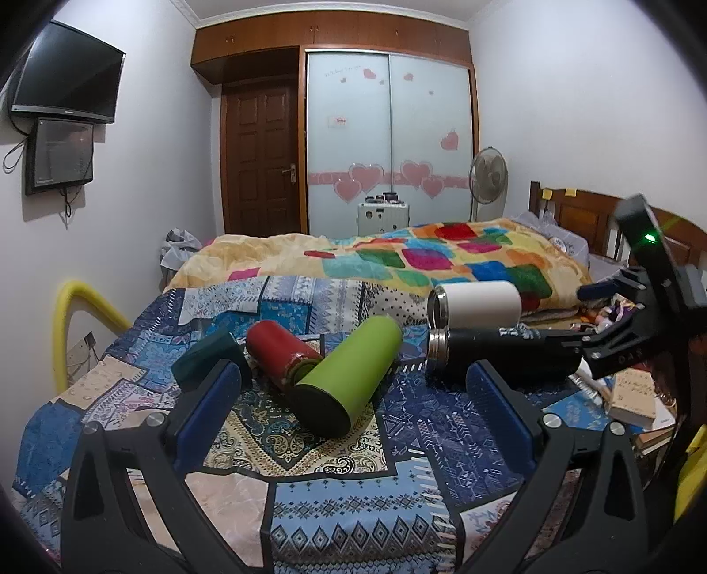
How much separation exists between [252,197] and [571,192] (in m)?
2.792

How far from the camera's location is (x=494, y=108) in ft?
5.570

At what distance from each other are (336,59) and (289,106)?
2.637ft

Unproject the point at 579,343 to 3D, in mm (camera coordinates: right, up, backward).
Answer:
(283, -74, -247)

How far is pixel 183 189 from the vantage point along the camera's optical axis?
6.061 ft

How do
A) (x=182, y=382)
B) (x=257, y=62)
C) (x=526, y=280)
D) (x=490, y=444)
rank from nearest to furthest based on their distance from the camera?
(x=490, y=444)
(x=182, y=382)
(x=526, y=280)
(x=257, y=62)

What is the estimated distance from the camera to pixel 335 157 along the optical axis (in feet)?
6.694

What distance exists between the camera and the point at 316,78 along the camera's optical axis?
176.2 cm

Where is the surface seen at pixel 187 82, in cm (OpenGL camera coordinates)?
(-146.1, 176.8, -153.4)

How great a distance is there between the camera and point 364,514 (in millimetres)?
143

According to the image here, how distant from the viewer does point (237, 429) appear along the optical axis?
0.728 ft

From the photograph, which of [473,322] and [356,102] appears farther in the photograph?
[356,102]

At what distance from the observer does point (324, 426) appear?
22.3 centimetres

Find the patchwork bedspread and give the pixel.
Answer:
[336, 522]

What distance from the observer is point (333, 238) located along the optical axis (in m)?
2.269

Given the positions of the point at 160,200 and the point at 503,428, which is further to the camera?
the point at 160,200

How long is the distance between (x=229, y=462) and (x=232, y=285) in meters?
0.517
